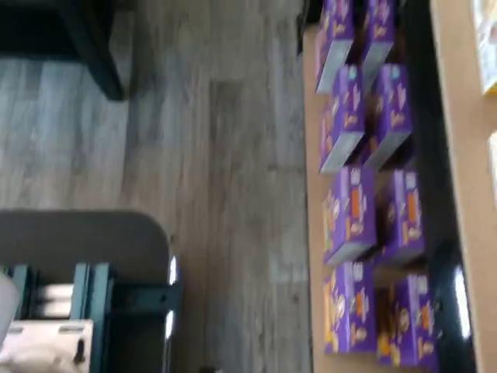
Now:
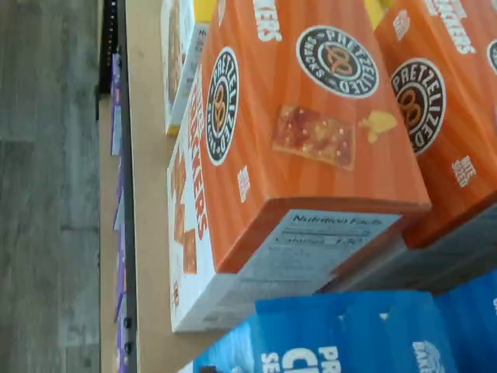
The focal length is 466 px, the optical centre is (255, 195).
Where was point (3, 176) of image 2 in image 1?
[216, 114]
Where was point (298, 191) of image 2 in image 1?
out of view
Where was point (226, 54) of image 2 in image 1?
out of view
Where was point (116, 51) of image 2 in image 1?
out of view
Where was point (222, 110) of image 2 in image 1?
out of view
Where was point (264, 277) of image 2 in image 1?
out of view
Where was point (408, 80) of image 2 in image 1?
out of view
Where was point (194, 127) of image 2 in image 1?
out of view
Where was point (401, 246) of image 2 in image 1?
out of view
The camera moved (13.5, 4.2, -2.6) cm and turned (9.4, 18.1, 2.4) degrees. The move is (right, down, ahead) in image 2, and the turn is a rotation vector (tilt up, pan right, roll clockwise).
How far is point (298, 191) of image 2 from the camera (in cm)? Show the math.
Match in image 1: out of view, so can't triangulate
Depth ≈ 16.9 cm
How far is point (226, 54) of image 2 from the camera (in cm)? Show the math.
Match in image 1: out of view, so can't triangulate
Depth ≈ 22.2 cm
